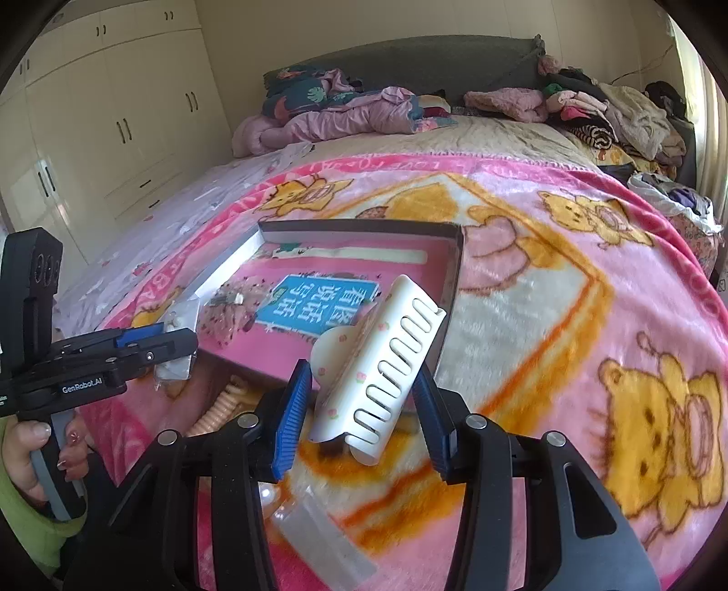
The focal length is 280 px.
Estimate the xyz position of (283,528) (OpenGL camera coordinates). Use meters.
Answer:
(-0.054, -0.158, -0.137)

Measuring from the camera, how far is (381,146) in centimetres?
91.0

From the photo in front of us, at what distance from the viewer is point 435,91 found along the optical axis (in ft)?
4.785

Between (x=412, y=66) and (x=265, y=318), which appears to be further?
(x=412, y=66)

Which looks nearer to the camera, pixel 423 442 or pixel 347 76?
pixel 423 442

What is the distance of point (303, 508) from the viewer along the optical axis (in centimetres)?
14.3

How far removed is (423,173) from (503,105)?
1122mm

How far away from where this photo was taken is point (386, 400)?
0.097 m

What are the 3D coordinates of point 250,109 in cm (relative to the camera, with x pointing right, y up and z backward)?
(-110.5, 187.0, -213.5)

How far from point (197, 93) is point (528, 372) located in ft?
10.315

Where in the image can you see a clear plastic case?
(327, 532)

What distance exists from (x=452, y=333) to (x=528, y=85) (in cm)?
192.4

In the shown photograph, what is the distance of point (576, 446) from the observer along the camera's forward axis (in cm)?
12.9

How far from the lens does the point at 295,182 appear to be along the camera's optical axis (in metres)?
0.635

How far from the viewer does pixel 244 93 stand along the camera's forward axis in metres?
2.006

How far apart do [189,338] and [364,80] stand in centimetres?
213.3

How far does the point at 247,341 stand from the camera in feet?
0.884

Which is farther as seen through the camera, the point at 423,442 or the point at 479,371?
the point at 479,371
